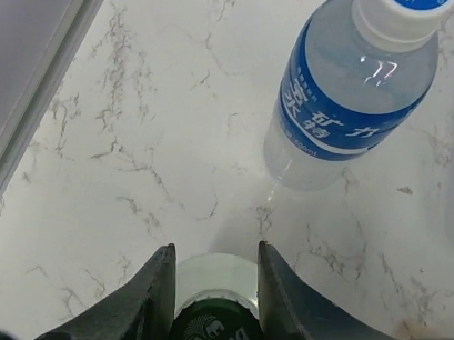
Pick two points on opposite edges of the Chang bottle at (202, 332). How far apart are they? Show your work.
Actual size ≈ 2.3 cm
Edges: (170, 332), (261, 332)
Size in the image = 261 − 170 = 91 px
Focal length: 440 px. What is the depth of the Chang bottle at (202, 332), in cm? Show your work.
Depth = focal length × actual size / size in the image = 440 × 2.3 / 91 = 11.1 cm
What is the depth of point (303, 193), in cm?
33.9
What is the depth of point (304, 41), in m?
0.185
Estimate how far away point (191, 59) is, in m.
0.359
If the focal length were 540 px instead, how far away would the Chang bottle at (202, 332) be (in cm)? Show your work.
Depth = focal length × actual size / size in the image = 540 × 2.3 / 91 = 13.6 cm
